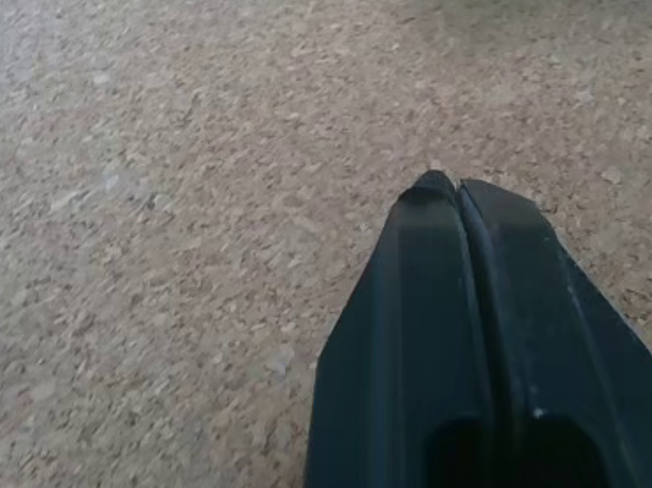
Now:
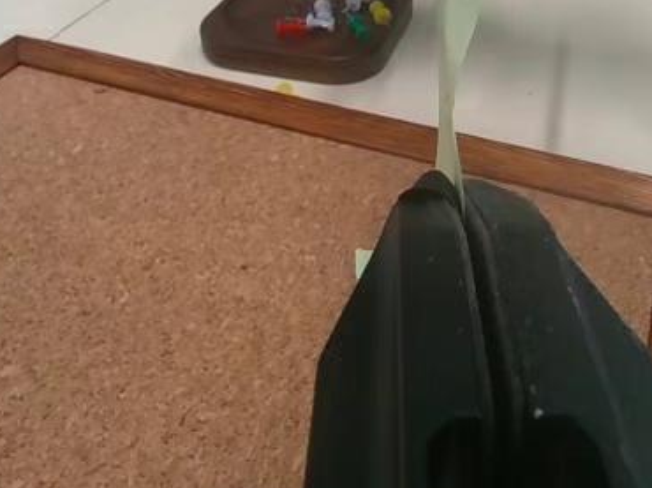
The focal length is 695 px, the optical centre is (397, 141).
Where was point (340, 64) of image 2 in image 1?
out of view
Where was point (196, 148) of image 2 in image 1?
out of view
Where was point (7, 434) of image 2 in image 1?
out of view
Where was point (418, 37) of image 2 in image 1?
out of view
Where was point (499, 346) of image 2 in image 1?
on the gripper
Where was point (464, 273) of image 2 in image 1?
on the gripper
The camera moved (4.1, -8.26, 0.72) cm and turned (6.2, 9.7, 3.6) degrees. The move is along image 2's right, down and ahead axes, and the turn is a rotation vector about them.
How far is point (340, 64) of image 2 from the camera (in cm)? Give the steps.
Match in image 1: out of view, so can't triangulate
Depth by eye ≈ 29.7 cm
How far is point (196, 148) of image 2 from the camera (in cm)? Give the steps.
Match in image 1: out of view, so can't triangulate
Depth by eye ≈ 24.4 cm
